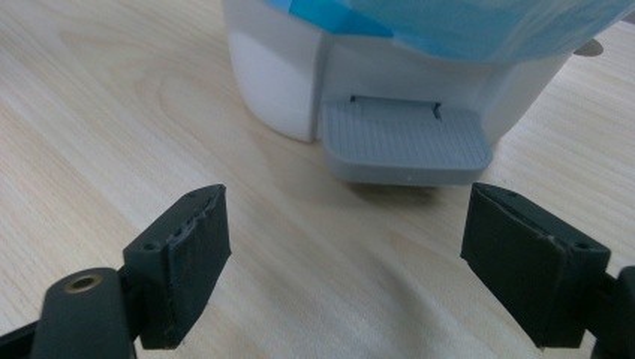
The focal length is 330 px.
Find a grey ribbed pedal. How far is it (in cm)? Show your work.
Location: (397, 142)
Edge pixels: (324, 137), (488, 147)
Size in the image = √((488 − 324)² + (147 − 137)²) = 164 px
True size ≈ 6.7 cm
Depth = focal length × true size / size in the image = 330 × 6.7 / 164 = 13.5 cm
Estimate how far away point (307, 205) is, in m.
0.146
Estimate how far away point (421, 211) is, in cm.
14.9
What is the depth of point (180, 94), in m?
0.184
